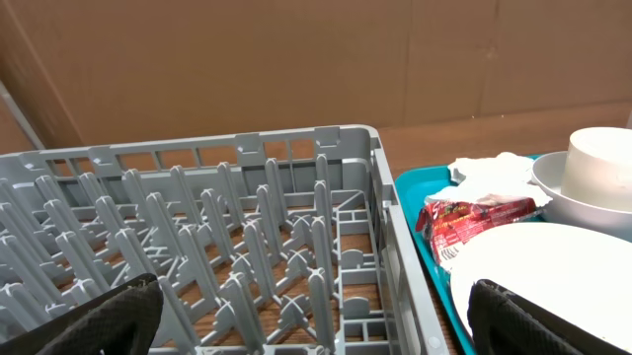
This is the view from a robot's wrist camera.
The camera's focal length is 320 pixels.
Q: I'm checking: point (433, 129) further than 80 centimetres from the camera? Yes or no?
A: no
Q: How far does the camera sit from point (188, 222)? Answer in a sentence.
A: The photo places point (188, 222) at a depth of 38.5 centimetres.
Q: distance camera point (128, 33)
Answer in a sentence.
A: From the look of it, point (128, 33) is 54.0 centimetres from the camera.
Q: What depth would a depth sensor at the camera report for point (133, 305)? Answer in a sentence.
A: The photo places point (133, 305) at a depth of 8.1 centimetres.
